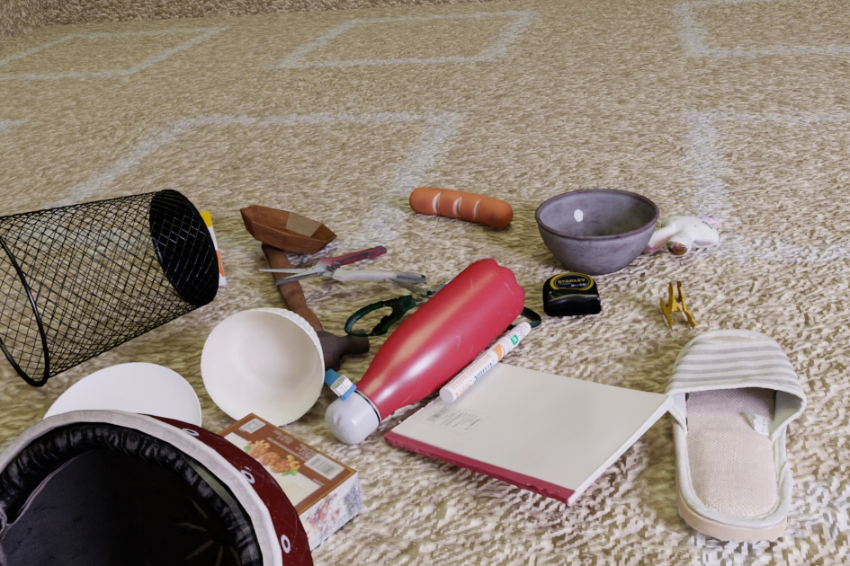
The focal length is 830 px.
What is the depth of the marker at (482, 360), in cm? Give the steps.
Edges: (441, 399), (530, 324)
Real size across the view ≈ 11.4 cm
Size in pixels = √((530 - 441)² + (399 - 324)²) = 116 px
Distance from the camera = focal length · real size / size in pixels = 830 · 11.4 / 116 = 81.6 cm
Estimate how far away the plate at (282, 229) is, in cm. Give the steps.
Edges: (240, 210), (332, 240)
Real size across the view ≈ 12.8 cm
Size in pixels = √((332 - 240)² + (240 - 210)²) = 97 px
Distance from the camera = focal length · real size / size in pixels = 830 · 12.8 / 97 = 109.5 cm
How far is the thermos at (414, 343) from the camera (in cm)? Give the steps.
Edges: (333, 434), (513, 274)
Real size across the view ≈ 23.2 cm
Size in pixels = √((513 - 333)² + (434 - 274)²) = 241 px
Distance from the camera = focal length · real size / size in pixels = 830 · 23.2 / 241 = 79.9 cm
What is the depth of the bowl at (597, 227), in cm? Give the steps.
Edges: (534, 216), (659, 216)
Real size across the view ≈ 15.0 cm
Size in pixels = 659 - 534 = 125 px
Distance from the camera = focal length · real size / size in pixels = 830 · 15.0 / 125 = 99.6 cm
